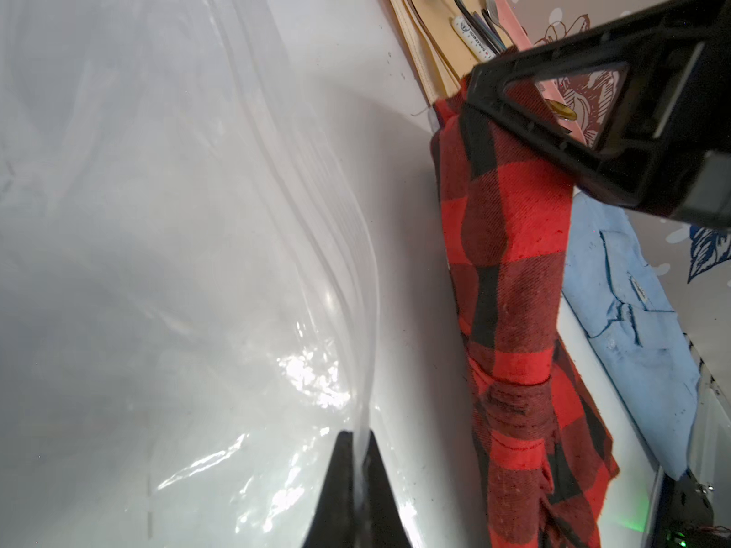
What's the distance between the folded shirt at (510, 261) and the light blue shirt at (638, 333)? A rough figure will do.
Around 34cm.
Distance between point (382, 72) and point (494, 479) please
A rough figure will do.
Just about 32cm.
Relative to the camera, is point (398, 362) farther off than the folded shirt at (510, 261)?
yep
